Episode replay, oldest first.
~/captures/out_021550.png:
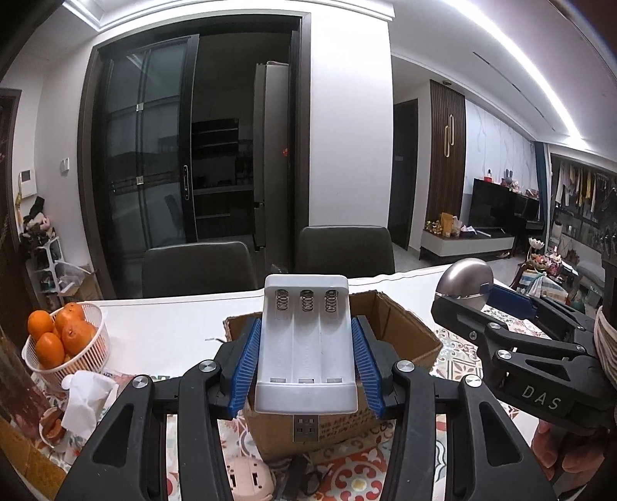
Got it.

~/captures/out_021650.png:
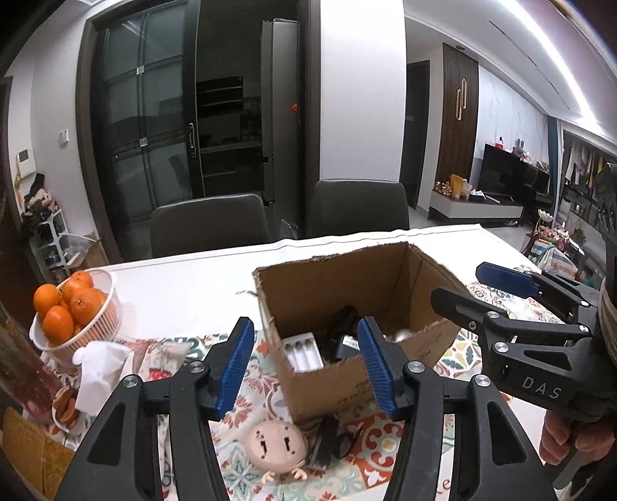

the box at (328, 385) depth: 0.19 m
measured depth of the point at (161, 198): 1.32 m
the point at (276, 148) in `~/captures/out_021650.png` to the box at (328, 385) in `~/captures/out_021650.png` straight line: 1.56 m
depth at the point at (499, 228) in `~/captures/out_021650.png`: 2.57 m
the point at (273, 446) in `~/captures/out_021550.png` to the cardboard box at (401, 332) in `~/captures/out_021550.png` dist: 0.23 m
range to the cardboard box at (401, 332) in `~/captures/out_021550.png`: 0.31 m
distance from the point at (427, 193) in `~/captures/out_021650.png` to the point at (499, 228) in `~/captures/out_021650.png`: 1.32 m
